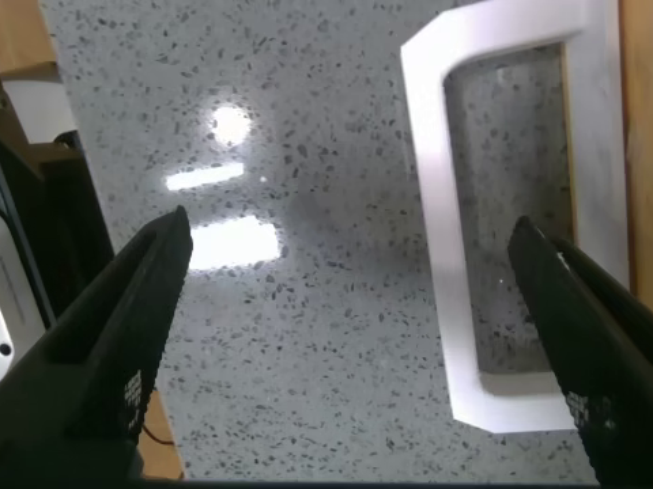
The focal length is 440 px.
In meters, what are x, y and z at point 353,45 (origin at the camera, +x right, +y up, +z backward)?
(0.010, 0.076, -0.170)

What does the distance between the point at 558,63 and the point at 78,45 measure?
0.19 meters

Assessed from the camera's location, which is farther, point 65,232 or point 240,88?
point 65,232

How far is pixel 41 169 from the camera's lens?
285 mm

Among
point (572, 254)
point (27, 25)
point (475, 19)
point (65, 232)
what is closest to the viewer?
point (572, 254)

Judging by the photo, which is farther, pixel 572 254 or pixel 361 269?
pixel 361 269

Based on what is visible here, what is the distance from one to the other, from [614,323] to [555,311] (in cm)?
1.7

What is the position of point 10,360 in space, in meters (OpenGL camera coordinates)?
(-0.190, -0.070, -0.258)

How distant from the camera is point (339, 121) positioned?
0.580 ft

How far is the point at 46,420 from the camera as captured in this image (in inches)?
2.54

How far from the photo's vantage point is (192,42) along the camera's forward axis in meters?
0.18

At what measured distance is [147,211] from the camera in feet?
0.64

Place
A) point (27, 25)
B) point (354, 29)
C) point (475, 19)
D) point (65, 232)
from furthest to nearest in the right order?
point (65, 232) → point (27, 25) → point (354, 29) → point (475, 19)

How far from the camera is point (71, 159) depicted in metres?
0.32

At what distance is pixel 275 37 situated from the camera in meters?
0.17

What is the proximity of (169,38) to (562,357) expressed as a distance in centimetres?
17.6

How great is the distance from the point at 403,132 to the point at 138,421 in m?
0.14

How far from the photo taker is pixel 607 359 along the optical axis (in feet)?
0.27

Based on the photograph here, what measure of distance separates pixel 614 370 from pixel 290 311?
5.39 inches

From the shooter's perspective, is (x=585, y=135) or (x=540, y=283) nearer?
(x=540, y=283)

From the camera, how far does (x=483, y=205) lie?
0.586 feet

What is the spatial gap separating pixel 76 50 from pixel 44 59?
0.05 meters

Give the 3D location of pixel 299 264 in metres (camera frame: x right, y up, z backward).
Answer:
(-0.012, -0.009, -0.193)
